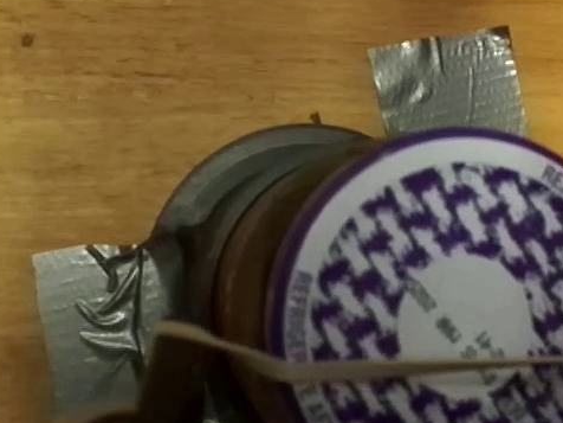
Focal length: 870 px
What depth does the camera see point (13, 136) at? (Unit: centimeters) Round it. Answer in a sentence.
Point (13, 136) sits 26 centimeters from the camera.
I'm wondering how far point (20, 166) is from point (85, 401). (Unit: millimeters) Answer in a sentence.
The actual distance between point (85, 401) and point (20, 166) is close to 73 millimeters.
